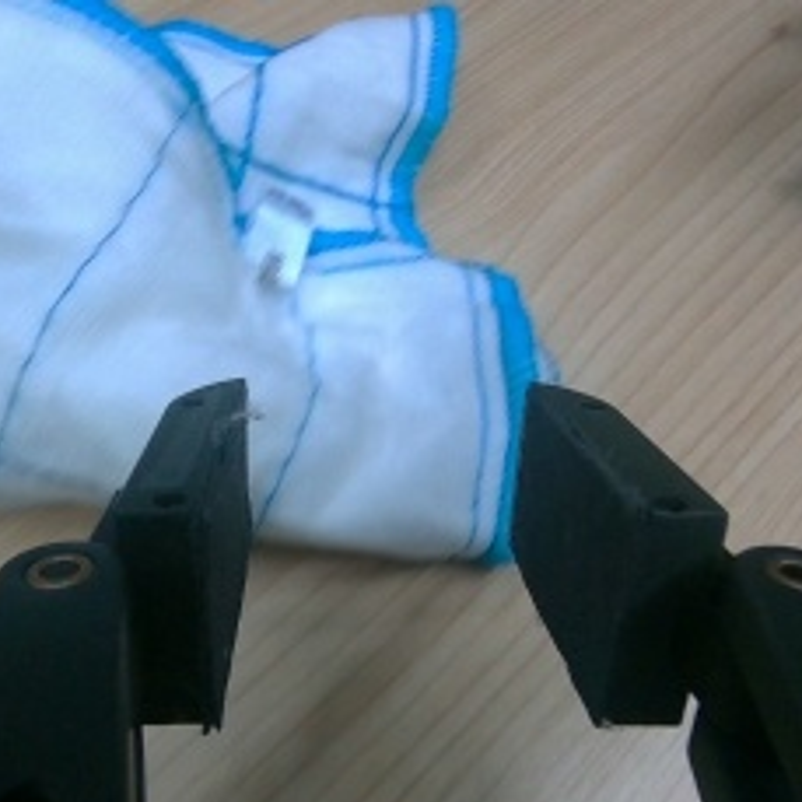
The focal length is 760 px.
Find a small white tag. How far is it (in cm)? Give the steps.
Pixel: (281, 222)
Opposite edges: (250, 230), (306, 249)
Apparent size = sqrt((306 - 250)**2 + (249 - 230)**2) = 59 px
Actual size ~ 1.3 cm
Distance = focal length * actual size / apparent size = 760 * 1.3 / 59 = 16.7 cm
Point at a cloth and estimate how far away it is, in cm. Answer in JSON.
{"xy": [50, 148], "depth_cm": 13.9}
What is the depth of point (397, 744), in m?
0.13
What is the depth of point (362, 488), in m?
0.14
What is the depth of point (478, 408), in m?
0.15
